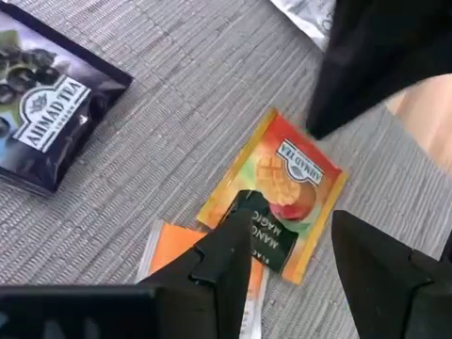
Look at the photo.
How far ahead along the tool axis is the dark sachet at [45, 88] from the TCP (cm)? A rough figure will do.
Approx. 3 cm.
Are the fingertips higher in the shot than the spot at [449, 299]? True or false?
True.
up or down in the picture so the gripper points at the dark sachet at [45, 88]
Up.
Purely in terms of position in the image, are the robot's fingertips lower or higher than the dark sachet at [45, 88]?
Lower.
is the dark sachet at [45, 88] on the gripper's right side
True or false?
False.
